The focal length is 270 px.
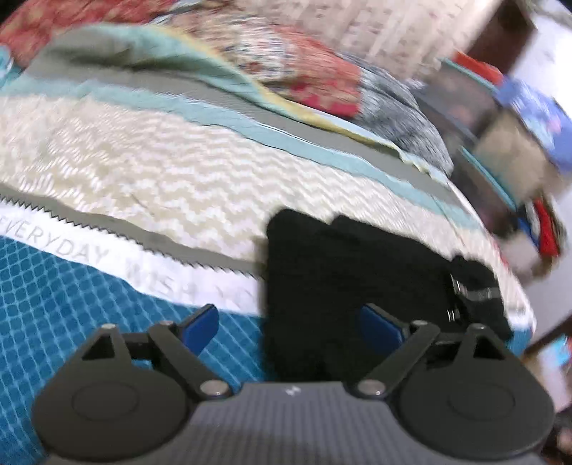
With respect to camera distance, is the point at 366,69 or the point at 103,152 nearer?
the point at 103,152

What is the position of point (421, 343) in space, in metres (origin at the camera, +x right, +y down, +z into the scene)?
(0.042, 0.032, 0.076)

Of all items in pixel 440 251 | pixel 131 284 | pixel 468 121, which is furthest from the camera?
pixel 468 121

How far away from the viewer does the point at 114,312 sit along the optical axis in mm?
155

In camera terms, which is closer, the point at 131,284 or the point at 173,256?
the point at 131,284

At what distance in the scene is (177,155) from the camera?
0.308 meters

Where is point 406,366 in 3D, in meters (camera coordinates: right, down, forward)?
(0.033, 0.035, 0.067)

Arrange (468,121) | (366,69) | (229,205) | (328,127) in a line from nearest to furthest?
(229,205)
(328,127)
(366,69)
(468,121)

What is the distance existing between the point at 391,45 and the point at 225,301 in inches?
61.70

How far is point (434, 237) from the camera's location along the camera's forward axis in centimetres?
48.8

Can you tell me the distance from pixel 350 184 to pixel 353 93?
40.8 cm

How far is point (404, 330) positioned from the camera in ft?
0.313

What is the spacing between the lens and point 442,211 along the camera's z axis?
0.634m

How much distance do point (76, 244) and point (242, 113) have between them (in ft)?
1.366

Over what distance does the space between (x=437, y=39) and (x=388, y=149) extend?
109.6 centimetres

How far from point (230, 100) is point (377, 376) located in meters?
0.574

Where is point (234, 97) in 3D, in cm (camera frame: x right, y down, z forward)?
(-12.8, -33.1, 51.7)

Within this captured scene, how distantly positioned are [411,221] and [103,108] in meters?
0.587

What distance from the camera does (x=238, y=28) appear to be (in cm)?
54.7

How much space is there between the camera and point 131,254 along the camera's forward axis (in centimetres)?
19.4

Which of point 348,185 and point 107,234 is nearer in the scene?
point 107,234

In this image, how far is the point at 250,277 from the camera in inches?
9.59

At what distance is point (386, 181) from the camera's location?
0.557 m
